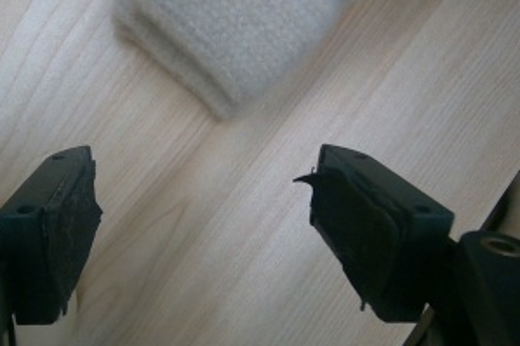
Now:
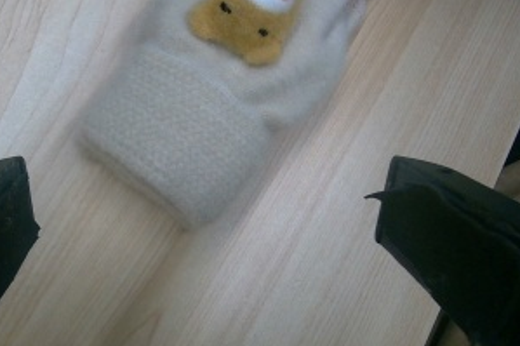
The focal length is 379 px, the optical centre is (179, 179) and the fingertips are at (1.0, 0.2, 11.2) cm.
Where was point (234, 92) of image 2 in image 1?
out of view
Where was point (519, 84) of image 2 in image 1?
out of view
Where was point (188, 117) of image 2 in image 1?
out of view
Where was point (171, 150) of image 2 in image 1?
[215, 17]
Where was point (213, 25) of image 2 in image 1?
out of view
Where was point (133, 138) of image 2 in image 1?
[175, 0]
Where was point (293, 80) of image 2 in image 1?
out of view
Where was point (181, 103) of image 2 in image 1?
out of view
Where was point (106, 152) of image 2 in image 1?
[147, 15]
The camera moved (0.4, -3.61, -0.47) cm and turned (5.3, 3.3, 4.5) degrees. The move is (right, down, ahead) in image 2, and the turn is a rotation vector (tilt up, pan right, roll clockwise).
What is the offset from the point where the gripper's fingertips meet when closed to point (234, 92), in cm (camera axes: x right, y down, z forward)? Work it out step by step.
Match in image 1: out of view, so can't triangulate
Estimated depth: about 15.6 cm
Right of the camera = (x - centre x) * depth / focal length = (234 - 179) * 15.6 / 379 = 2.3 cm
Down from the camera = (y - centre y) * depth / focal length = (92 - 179) * 15.6 / 379 = -3.6 cm
Offset = (right, down, depth) - fingertips = (2.3, -3.6, 15.6) - (1.0, 0.2, 11.2) = (1.3, -3.8, 4.4) cm
Between the fingers? no
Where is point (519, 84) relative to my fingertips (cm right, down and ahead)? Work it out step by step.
Match in image 1: out of view, so can't triangulate
Estimated depth: about 22.2 cm
Right of the camera: about 20.1 cm
Down from the camera: about -5.6 cm
Offset = (right, down, depth) - fingertips = (20.1, -5.6, 22.2) - (1.0, 0.2, 11.2) = (19.1, -5.8, 11.0) cm
Between the fingers? no
